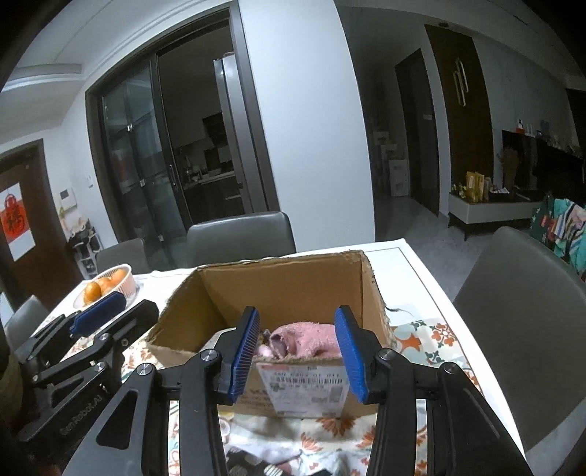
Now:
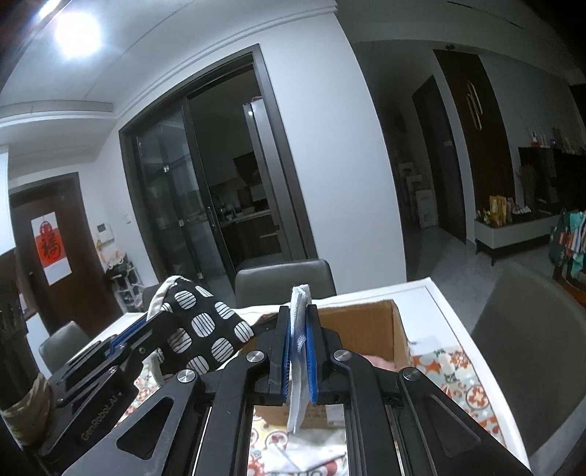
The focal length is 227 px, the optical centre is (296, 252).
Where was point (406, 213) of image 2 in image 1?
[378, 181]
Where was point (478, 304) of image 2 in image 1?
[450, 277]
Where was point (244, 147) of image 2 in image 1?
[214, 107]
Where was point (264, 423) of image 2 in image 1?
hidden
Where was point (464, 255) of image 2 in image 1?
[436, 227]
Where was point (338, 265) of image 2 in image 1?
[303, 226]
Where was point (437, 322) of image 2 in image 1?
[414, 288]
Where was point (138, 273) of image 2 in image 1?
[100, 239]
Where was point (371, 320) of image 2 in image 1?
[333, 278]
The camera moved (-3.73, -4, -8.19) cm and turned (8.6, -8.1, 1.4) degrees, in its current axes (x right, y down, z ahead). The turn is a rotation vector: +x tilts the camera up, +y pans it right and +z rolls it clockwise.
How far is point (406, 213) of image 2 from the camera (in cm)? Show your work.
Match in image 1: (378, 181)
Lens distortion: too large to triangulate
Depth ≈ 330.1 cm
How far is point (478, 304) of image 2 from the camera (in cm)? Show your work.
Match in image 1: (450, 277)
Lens distortion: too large to triangulate
Depth ≈ 129.5 cm
